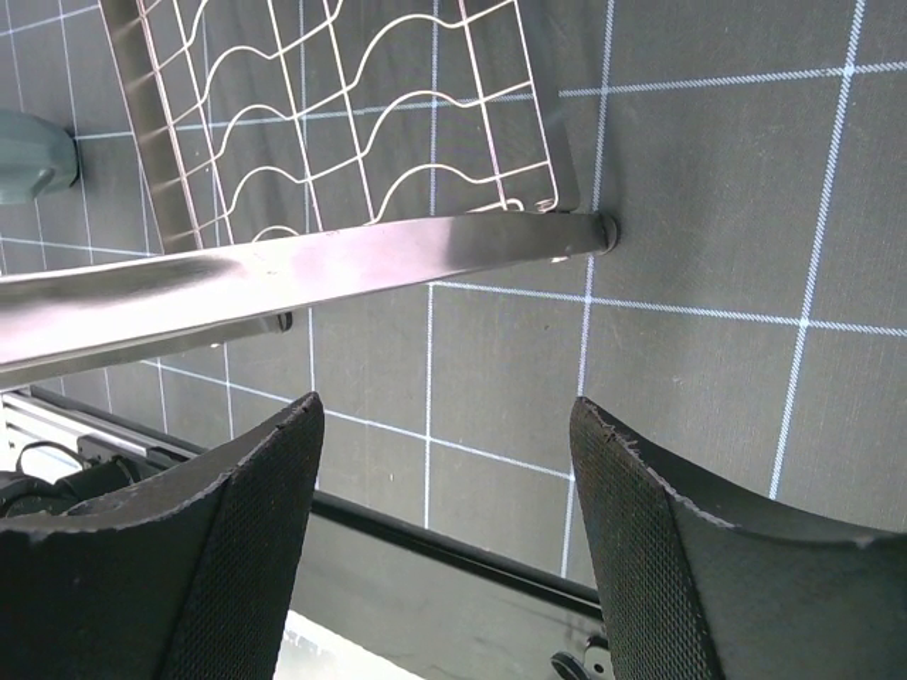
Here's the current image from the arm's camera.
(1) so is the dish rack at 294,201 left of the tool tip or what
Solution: yes
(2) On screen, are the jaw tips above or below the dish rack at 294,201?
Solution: below
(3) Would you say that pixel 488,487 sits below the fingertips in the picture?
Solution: yes
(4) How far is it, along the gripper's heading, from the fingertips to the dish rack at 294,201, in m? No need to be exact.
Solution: 0.26 metres
